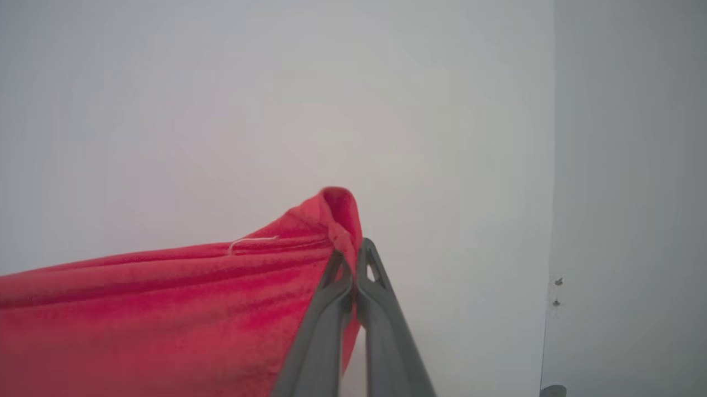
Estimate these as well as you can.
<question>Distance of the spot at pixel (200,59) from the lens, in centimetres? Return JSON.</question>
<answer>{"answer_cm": 38.2}</answer>
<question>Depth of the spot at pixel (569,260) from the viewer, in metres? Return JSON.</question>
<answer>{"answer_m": 0.420}</answer>
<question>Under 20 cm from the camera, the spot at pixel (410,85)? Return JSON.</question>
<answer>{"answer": false}</answer>
